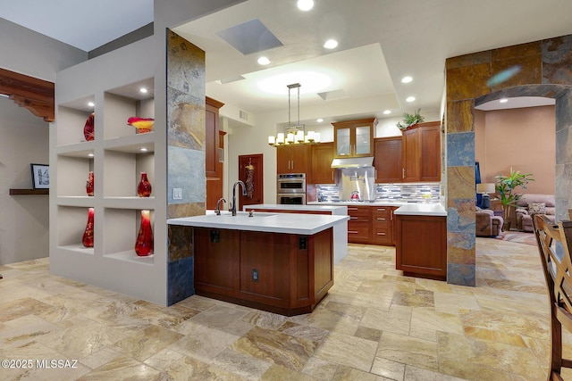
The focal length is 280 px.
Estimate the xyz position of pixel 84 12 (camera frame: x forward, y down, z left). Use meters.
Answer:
(3.54, -2.28, 2.58)

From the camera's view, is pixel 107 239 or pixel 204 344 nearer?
pixel 204 344

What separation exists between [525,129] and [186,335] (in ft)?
32.5

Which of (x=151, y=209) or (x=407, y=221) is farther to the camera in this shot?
(x=407, y=221)

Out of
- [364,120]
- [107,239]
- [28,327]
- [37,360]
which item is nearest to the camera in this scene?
[37,360]

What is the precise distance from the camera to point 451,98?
11.1 feet

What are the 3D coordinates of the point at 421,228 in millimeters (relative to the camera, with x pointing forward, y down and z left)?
(3633, 506, -1783)

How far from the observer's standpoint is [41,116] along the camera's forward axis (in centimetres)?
369

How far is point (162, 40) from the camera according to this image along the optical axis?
2771 mm

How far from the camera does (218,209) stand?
10.9ft

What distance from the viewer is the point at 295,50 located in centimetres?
306

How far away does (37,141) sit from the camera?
15.9 feet

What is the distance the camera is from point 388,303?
2.82m

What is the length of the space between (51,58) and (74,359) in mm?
3984

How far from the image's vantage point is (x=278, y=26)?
2.61 meters

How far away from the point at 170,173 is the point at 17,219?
382 cm

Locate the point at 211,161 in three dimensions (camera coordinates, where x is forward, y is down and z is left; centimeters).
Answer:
(406, -42, 110)

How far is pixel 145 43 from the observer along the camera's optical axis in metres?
2.89

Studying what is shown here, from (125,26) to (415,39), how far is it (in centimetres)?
384

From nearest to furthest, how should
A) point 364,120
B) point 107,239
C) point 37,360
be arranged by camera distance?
point 37,360 → point 107,239 → point 364,120

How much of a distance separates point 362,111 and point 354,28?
3.54 m

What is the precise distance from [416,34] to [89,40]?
4.53m

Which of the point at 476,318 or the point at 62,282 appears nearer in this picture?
the point at 476,318
